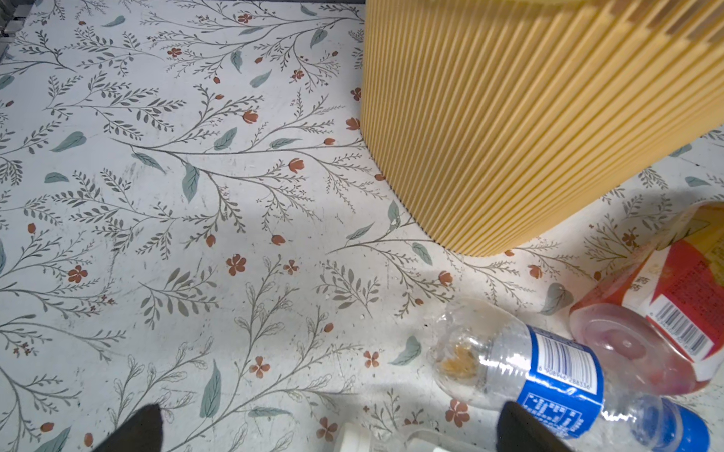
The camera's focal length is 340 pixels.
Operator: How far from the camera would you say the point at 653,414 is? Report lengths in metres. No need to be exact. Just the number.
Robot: 0.21
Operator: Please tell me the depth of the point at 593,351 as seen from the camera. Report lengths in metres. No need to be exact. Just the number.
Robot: 0.23
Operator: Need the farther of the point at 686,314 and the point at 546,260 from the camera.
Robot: point at 546,260
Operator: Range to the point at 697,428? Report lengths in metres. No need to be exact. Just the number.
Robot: 0.22
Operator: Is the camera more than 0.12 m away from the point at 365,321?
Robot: Yes.
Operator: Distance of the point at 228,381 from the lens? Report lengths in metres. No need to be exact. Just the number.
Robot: 0.23
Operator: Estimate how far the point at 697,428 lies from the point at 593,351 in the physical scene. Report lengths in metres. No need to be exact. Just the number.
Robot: 0.06
